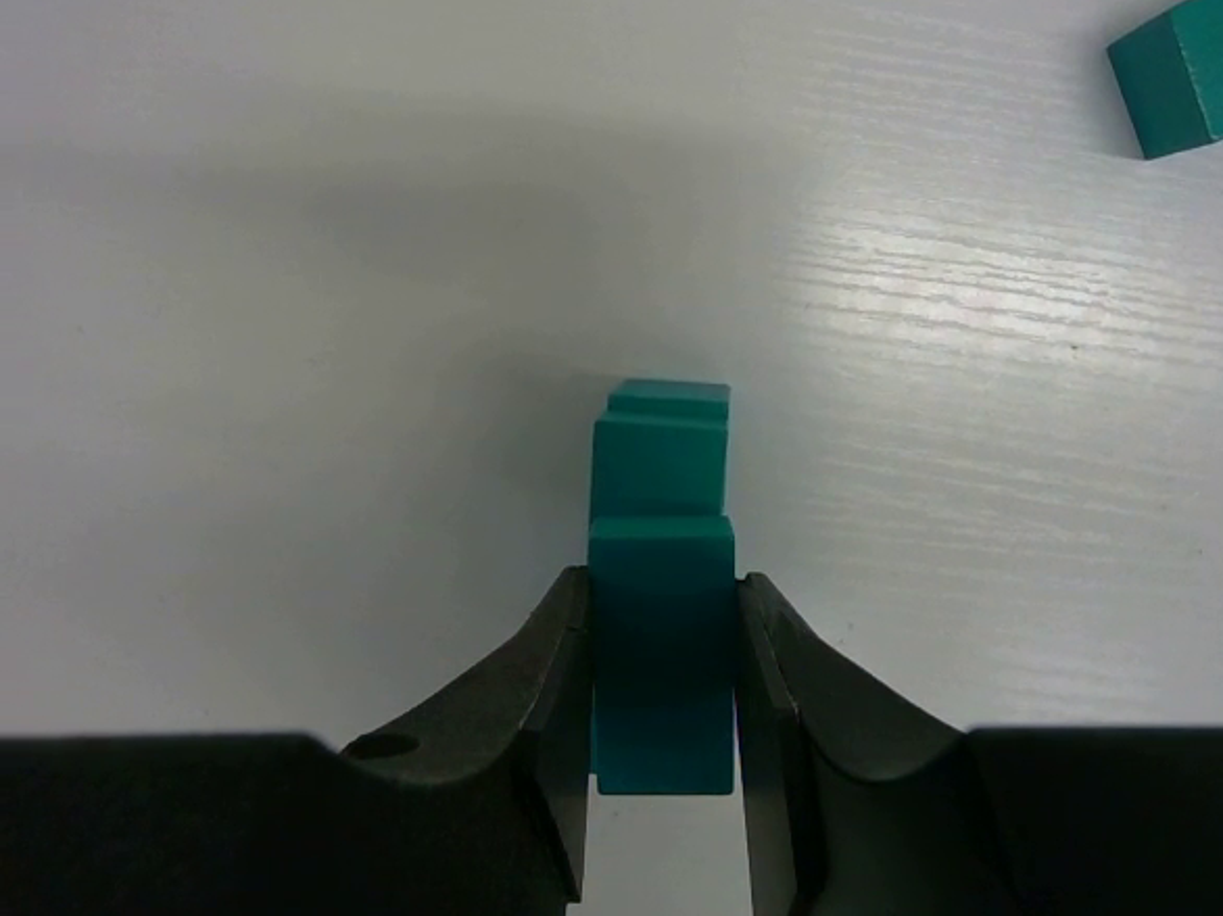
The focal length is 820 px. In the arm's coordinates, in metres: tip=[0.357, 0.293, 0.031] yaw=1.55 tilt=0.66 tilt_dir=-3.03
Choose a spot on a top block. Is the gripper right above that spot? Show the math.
Top block: pixel (664, 666)
Where the gripper would land: (667, 586)
Error right in the image ≈ 0.000 m
Error up in the image ≈ -0.011 m
Image right, in the arm's axes = (cos(yaw), sin(yaw)) = (cos(1.55), sin(1.55)) = (0.021, 1.000)
Image up, in the arm's axes = (-sin(yaw), cos(yaw)) = (-1.000, 0.021)
Move = error right · image right + error up · image up = 0.000 · (0.021, 1.000) + (-0.011) · (-1.000, 0.021) = (0.011, 0.000) m
New position = tip + move = (0.357, 0.293) + (0.011, 0.000) = (0.368, 0.293) m
Length of the move = √(0.011² + 0.000²) = 0.011 m
Lined up (within 0.02 m)? 0.011 < 0.02, so yes
